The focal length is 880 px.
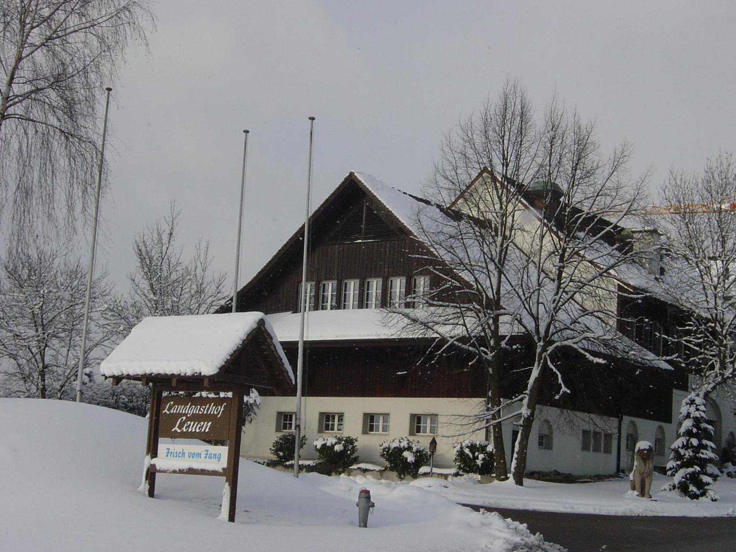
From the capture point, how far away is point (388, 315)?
2978 centimetres

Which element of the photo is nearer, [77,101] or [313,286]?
[77,101]

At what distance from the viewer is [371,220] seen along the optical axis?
33.9m

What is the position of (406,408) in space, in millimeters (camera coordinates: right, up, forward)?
(1350, -4677, 31028)

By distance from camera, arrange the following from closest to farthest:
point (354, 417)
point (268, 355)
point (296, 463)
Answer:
point (268, 355), point (296, 463), point (354, 417)

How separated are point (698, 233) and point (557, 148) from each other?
8940 mm

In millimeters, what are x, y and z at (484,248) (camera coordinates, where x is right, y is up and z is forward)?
(3839, 904, 28896)

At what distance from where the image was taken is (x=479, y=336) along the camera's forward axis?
29044mm

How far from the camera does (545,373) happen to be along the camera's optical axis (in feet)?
96.1

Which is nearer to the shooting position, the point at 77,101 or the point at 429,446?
the point at 77,101

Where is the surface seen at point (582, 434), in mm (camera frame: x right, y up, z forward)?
(8388, -6197, 34238)

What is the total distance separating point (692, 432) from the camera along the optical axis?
27995 millimetres

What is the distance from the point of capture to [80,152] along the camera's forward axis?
51.5ft

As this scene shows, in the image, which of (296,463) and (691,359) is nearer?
(296,463)

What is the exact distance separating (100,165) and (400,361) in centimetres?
1688

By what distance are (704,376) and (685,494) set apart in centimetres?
638

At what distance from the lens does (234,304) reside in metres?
31.7

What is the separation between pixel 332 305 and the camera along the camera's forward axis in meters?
34.3

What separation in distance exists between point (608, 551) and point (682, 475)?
14867mm

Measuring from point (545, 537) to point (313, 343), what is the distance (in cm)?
1683

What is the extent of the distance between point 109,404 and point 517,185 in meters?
21.5

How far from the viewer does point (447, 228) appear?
31047 mm

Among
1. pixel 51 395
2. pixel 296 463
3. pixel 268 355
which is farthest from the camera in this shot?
pixel 51 395
